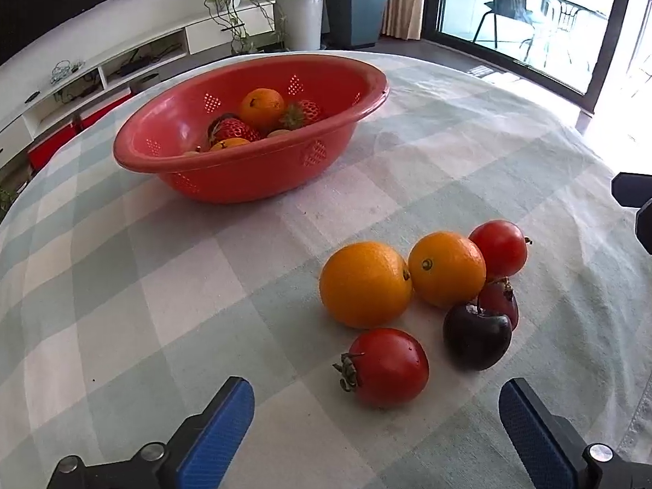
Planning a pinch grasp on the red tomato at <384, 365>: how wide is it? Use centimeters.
3.2 cm
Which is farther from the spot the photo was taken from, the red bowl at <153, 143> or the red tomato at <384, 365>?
The red bowl
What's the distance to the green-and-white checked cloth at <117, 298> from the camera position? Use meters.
0.157 m
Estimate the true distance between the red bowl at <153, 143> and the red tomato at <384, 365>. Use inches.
9.1 in
